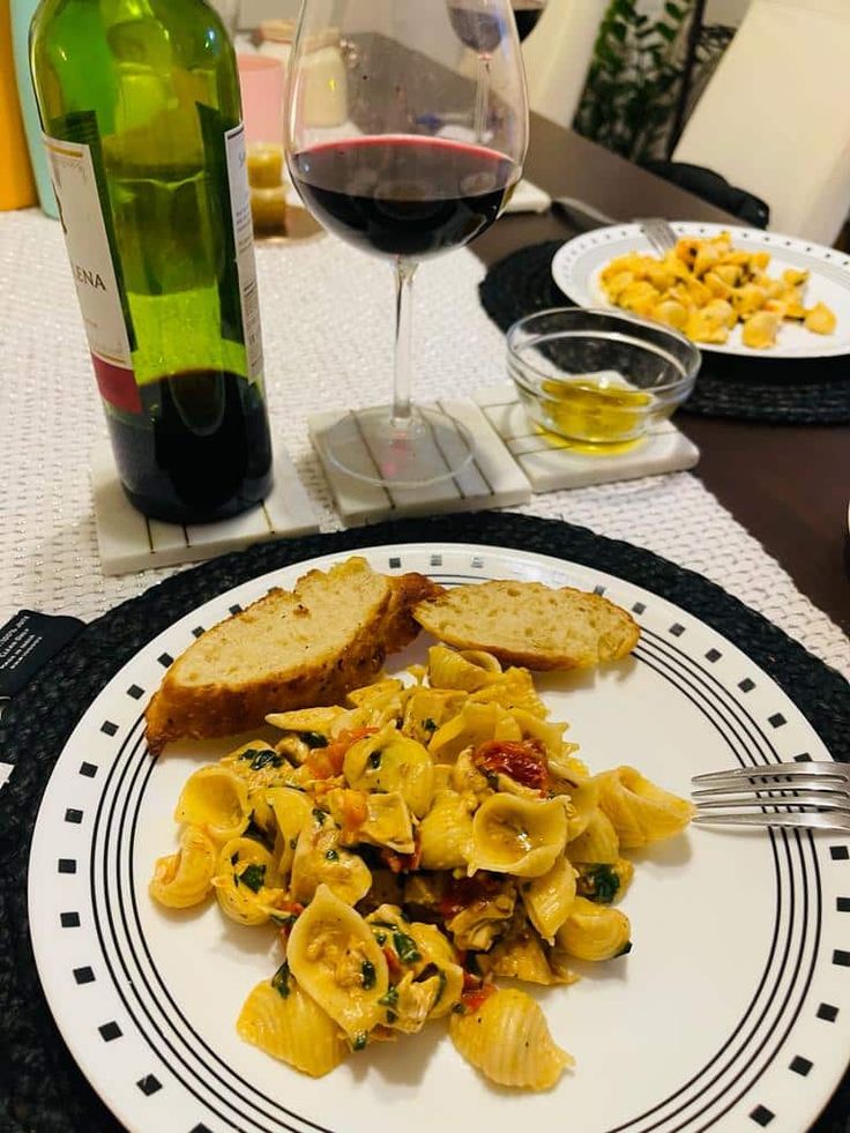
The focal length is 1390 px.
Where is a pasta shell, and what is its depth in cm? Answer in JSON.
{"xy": [340, 963], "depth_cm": 42.6}
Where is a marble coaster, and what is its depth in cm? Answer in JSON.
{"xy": [195, 541], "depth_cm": 58.8}
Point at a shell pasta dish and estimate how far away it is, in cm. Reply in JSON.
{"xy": [418, 866], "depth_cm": 44.7}
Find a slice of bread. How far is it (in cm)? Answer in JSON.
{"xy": [286, 651], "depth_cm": 51.5}
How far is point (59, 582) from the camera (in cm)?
57.7
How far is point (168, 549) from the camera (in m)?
0.58
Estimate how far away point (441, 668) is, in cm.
50.8
